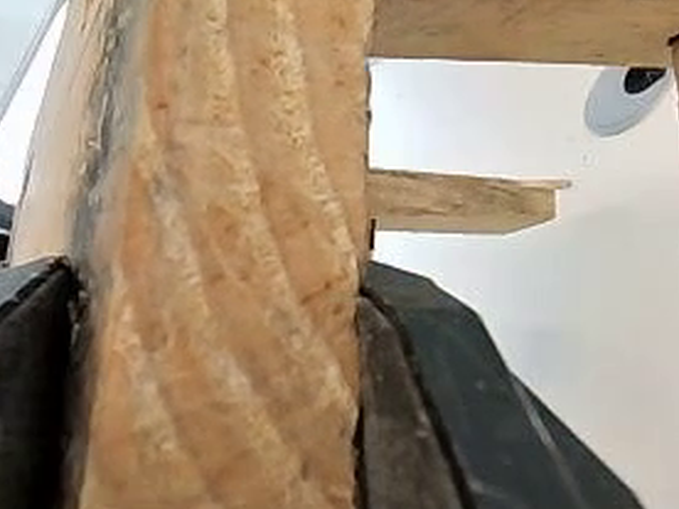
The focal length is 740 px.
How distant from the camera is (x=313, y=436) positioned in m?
0.07

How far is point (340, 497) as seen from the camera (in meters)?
0.07

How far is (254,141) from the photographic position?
3.21 inches

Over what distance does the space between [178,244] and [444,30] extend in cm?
8.6

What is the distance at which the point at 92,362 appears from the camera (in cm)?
7.2

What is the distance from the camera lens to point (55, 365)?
76 mm

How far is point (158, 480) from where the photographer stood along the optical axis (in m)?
0.07

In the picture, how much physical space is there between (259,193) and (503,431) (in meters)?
0.03

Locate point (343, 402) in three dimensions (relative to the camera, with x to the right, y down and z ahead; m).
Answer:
(0.000, 0.015, 0.076)

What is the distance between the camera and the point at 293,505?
0.236 feet

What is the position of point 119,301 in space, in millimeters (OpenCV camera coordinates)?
(-22, 5, 71)

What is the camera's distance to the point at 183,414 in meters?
0.07

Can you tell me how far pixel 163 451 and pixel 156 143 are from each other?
3.2 cm

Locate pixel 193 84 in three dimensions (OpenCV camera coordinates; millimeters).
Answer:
(-16, -19, 81)

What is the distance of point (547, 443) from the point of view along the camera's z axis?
2.55 inches
